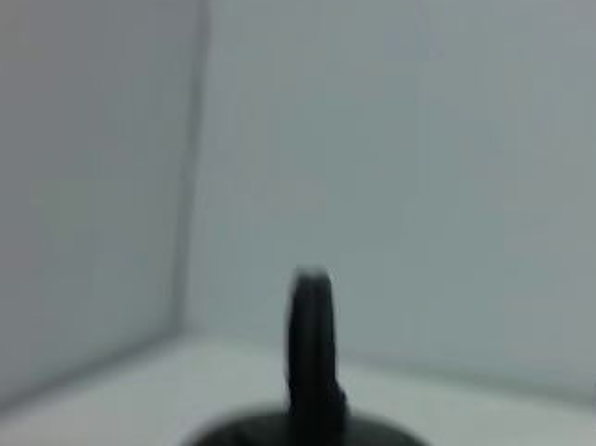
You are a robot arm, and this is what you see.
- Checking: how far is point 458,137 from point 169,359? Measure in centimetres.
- about 28.3 cm
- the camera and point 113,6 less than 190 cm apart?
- yes
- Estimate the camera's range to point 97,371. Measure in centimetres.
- about 82.9 cm
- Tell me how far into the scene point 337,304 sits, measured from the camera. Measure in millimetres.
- about 916 mm
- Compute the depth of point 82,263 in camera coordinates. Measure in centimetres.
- about 78.2 cm
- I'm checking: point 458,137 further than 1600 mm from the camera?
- no
